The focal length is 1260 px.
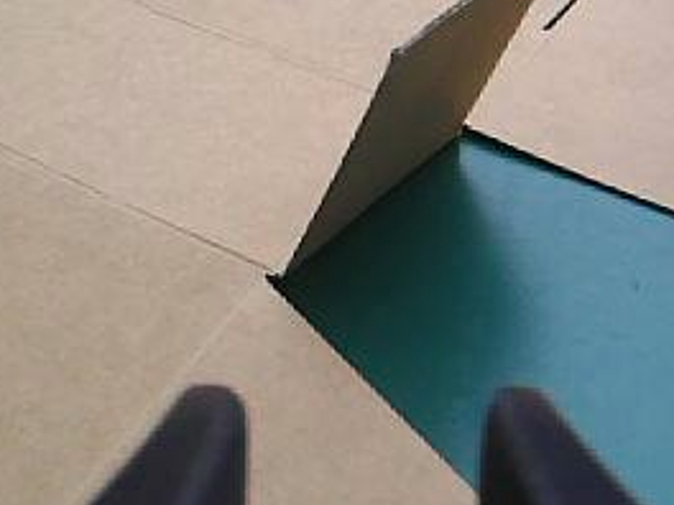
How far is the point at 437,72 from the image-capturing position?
333 mm

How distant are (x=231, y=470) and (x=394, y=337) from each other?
234 millimetres

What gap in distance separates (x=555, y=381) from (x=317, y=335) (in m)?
0.06

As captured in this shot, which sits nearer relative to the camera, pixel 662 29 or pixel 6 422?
pixel 6 422

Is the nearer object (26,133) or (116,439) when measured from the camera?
(116,439)

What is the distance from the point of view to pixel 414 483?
0.31 meters

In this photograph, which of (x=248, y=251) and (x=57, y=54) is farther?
(x=57, y=54)

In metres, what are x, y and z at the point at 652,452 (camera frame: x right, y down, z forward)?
(0.077, 0.049, 0.315)

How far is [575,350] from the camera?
0.34m

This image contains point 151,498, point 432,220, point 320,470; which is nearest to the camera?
point 151,498

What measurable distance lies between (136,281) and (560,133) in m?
0.14

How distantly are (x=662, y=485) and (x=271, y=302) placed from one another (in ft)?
0.37

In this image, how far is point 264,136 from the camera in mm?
404

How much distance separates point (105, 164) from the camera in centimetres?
39.7

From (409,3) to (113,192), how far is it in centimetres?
13.6

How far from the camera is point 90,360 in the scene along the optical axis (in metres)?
0.34

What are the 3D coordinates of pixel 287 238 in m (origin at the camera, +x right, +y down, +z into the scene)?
(-0.015, -0.004, 0.371)

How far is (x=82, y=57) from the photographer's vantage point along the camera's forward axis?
17.21 inches

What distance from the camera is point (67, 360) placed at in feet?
1.12

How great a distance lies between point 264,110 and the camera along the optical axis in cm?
41.3

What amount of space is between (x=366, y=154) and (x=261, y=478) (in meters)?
0.09

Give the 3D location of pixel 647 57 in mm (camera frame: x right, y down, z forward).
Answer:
(106, -67, 426)

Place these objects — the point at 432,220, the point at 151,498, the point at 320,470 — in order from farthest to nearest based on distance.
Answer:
the point at 432,220 → the point at 320,470 → the point at 151,498
